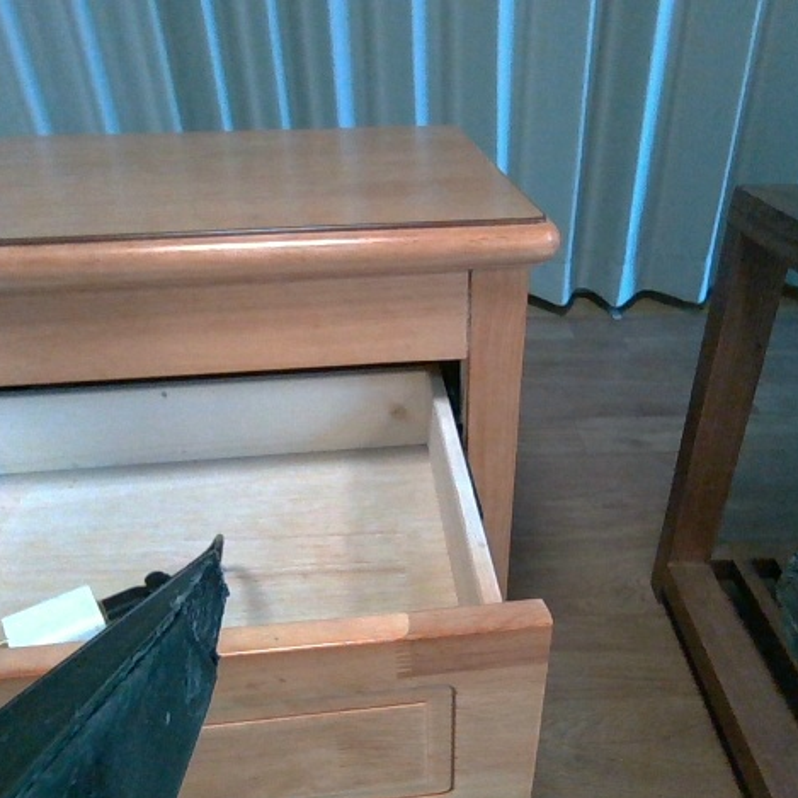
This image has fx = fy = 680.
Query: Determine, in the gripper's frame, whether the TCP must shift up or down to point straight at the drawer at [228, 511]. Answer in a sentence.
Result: It's down in the gripper's frame.
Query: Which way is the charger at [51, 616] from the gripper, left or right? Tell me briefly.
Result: My answer: left.
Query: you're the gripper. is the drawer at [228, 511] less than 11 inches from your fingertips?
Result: No.
